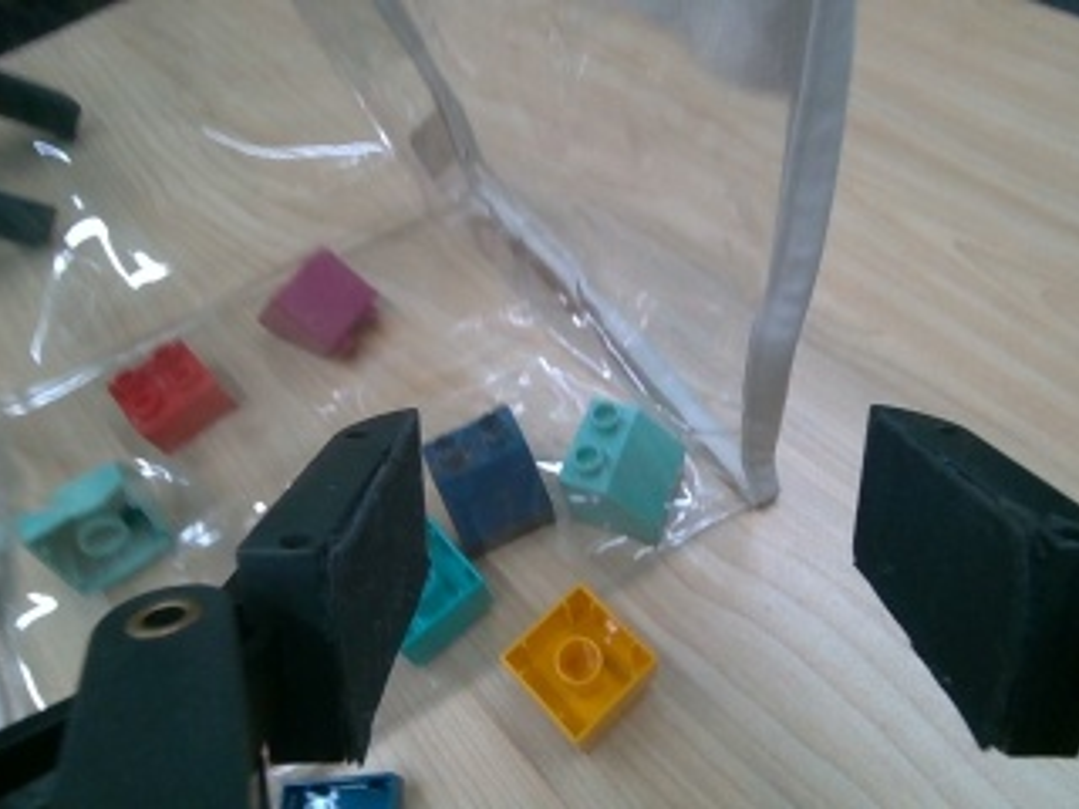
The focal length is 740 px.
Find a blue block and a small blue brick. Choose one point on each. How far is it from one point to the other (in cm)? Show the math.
Blue block: pixel (477, 456), depth ≈ 23.0 cm
Small blue brick: pixel (622, 470), depth ≈ 22.4 cm
Offset in the image plane ≈ 4.5 cm
Depth offset = 23.0 − 22.4 = 0.6 cm
Distance = √(offset in the image plane² + depth offset²) = √(4.5² + 0.6²) = 4.5 cm
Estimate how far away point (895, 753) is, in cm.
20.2
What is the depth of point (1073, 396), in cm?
25.8
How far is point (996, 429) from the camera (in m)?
0.253
